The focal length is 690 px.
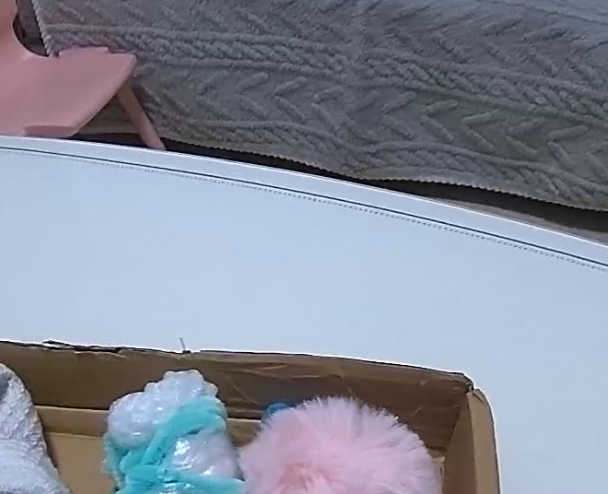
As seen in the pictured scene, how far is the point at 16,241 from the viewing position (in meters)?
0.373

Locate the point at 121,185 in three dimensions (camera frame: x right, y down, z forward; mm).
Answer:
(-110, -40, 407)

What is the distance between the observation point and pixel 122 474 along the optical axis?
213 millimetres

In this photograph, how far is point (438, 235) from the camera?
36.4 centimetres

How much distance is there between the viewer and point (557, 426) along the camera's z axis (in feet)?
0.890

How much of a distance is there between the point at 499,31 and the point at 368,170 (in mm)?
338

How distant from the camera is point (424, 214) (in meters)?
0.379

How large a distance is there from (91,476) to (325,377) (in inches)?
4.04

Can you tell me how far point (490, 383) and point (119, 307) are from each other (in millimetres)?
181

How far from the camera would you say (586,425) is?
271mm

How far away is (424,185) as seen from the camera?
46.19 inches

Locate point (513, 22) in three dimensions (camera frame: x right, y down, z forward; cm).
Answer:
(30.1, -33.3, 92.1)

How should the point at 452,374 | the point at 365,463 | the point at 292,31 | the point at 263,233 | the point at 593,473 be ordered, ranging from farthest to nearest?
the point at 292,31 → the point at 263,233 → the point at 593,473 → the point at 452,374 → the point at 365,463

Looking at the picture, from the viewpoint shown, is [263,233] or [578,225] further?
[578,225]

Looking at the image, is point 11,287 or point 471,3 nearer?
point 11,287

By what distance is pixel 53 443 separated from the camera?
26.2 cm

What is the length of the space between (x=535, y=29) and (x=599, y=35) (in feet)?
0.305

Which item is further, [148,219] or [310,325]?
[148,219]

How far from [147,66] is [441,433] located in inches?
40.79

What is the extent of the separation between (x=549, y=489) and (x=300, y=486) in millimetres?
119

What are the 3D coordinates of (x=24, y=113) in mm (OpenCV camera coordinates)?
(-437, -226, 1014)

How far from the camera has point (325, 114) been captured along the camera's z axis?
1.114m

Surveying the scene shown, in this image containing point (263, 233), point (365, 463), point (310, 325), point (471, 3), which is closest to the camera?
point (365, 463)
